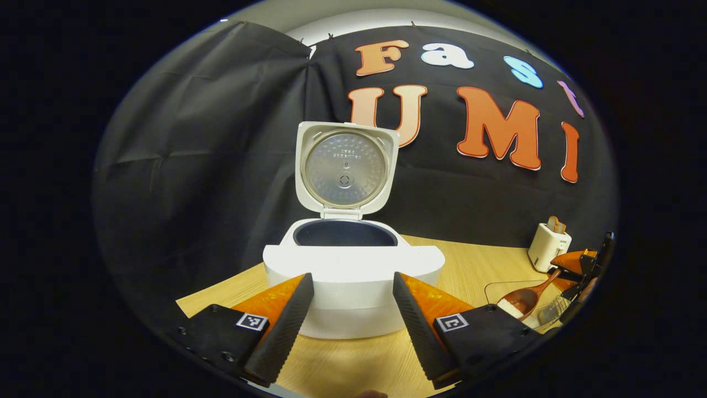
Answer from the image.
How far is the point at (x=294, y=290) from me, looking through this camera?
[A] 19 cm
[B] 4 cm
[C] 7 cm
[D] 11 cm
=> D
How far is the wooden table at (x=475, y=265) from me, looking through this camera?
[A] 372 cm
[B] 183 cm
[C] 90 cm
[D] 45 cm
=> D
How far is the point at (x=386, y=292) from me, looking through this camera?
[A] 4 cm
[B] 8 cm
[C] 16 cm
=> C
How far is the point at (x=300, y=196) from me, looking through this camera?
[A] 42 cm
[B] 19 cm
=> A
